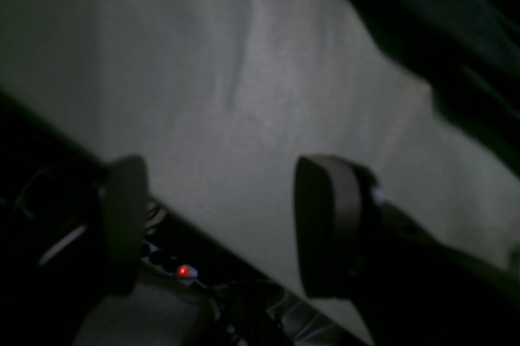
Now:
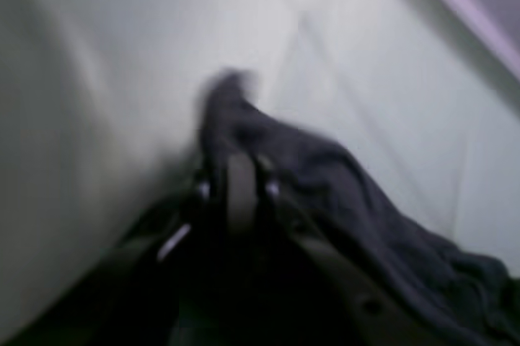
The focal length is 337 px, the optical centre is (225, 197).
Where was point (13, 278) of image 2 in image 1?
[292, 35]
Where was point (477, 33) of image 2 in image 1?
out of view
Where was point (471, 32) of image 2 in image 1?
out of view
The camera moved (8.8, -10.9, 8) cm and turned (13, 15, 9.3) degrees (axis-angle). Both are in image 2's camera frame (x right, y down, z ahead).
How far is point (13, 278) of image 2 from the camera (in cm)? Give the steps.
In image 1: (292, 35)
Lens distortion: small
With the camera's turn undone = (292, 35) rotated by (-13, -15, -9.3) degrees = (182, 121)
Parallax in x = 182 - 13 = 169 px
Pixels from centre = 182 - 225 = -43 px
Depth = (focal length * move right - pixels from centre * move ahead) / parallax = (337 * 8.8 - (-43) * 8) / 169 = (2965.6 - (-344)) / 169 = 3309.6 / 169 = 19.6 cm
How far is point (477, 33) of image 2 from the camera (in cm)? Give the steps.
In image 1: out of view, so can't triangulate
Depth: about 48.2 cm
